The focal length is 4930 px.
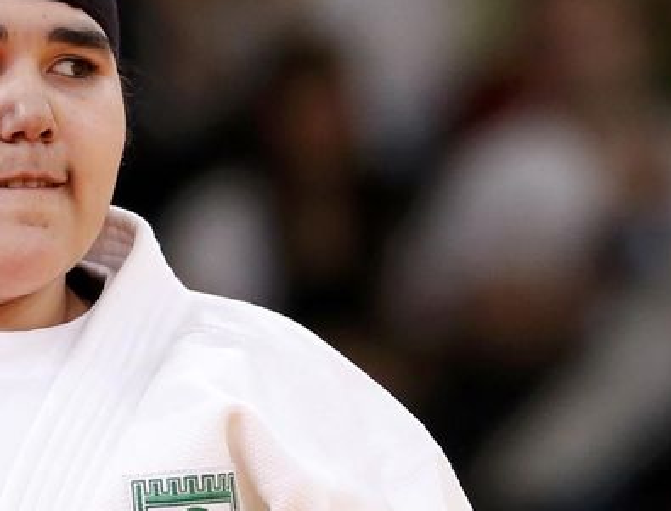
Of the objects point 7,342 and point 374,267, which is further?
point 374,267

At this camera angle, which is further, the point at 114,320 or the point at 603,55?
the point at 603,55

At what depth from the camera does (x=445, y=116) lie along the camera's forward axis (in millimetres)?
13708

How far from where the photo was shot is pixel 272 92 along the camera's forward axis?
1310 centimetres

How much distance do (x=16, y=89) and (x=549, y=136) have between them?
7388 millimetres

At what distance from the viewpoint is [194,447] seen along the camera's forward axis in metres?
5.80

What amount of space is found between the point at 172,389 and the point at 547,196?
7.13 metres

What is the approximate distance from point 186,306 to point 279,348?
194mm

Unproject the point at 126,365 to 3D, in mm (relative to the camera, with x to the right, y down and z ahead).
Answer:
(-258, 136, 6083)

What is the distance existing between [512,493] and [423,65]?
187 centimetres

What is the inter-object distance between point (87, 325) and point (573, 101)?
722cm

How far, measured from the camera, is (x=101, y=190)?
6.02 metres

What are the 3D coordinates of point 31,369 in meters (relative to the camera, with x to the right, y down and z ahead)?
(-0.38, 0.14, 6.14)

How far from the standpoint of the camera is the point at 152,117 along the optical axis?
1349cm

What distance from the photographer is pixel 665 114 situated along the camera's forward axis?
13.4 m

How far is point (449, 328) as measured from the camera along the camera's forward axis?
12.9m

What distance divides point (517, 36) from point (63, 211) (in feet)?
25.7

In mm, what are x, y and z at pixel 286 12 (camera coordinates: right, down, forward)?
(-138, -679, 13795)

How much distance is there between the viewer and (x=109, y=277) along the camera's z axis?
643 centimetres

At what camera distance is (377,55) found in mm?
13893

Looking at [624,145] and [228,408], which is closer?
[228,408]
